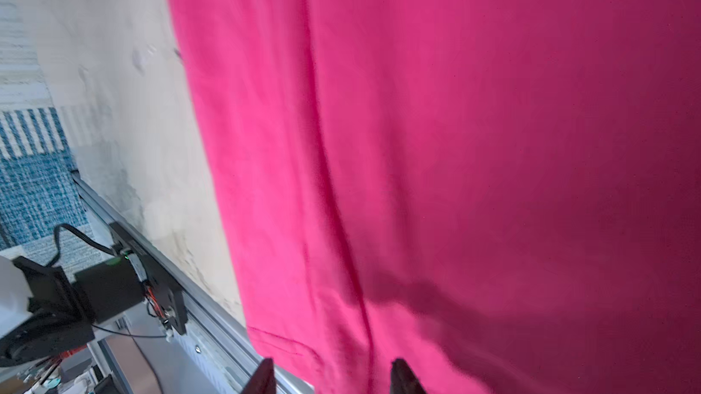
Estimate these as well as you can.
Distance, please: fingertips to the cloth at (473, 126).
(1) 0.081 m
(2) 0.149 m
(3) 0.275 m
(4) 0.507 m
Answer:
1
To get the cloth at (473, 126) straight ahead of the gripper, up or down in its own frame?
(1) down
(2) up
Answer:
2
